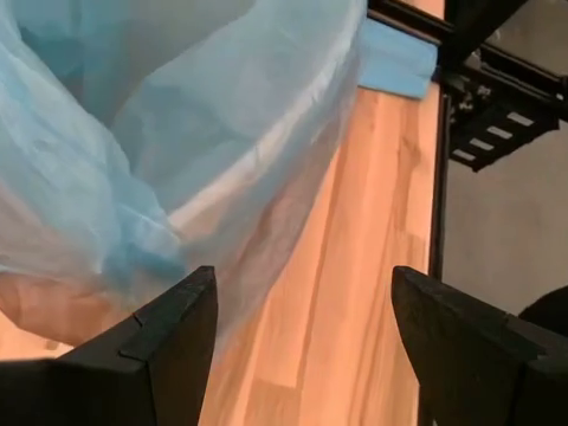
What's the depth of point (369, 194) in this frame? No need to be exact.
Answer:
49 cm
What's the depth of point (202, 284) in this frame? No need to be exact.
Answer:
9 cm
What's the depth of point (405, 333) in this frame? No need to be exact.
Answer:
10 cm
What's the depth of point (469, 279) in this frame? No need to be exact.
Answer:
137 cm
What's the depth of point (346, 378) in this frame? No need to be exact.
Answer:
40 cm
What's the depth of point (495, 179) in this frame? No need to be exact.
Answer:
159 cm
